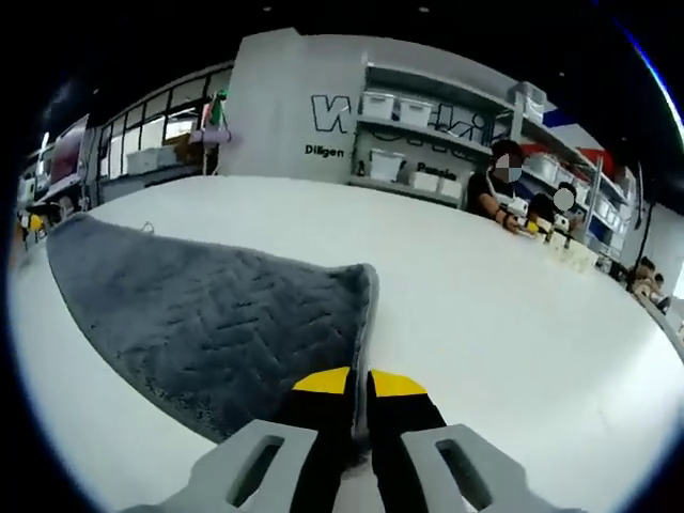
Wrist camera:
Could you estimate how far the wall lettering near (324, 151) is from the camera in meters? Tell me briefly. About 2.36 meters.
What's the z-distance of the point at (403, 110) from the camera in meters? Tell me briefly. Roughly 1.59 meters.
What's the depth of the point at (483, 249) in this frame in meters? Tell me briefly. 0.43 meters, roughly.
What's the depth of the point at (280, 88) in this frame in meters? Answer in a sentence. The depth is 1.94 meters.
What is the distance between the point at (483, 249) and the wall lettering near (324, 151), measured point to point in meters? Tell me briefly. Best guess: 2.40 meters.
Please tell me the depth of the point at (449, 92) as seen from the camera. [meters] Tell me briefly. About 1.66 meters.
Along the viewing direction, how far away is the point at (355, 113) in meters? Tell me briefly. Somewhere near 2.14 meters.
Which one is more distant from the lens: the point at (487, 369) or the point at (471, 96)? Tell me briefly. Looks like the point at (471, 96).
